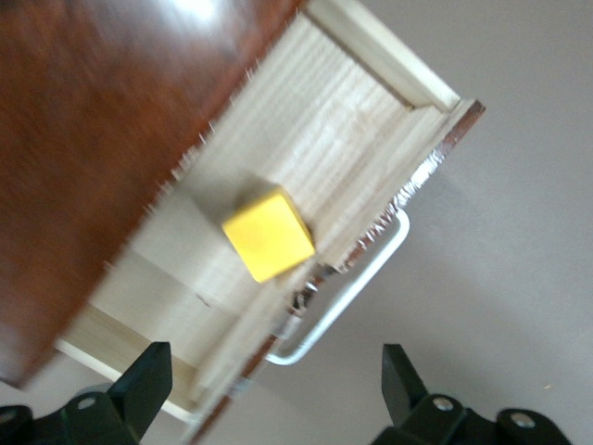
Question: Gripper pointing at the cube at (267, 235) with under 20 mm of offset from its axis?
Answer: no

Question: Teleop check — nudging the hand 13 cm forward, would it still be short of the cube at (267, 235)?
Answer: no

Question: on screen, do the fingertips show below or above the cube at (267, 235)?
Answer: below

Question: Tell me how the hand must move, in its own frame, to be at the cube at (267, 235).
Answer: 13 mm left; 48 mm up; 100 mm forward

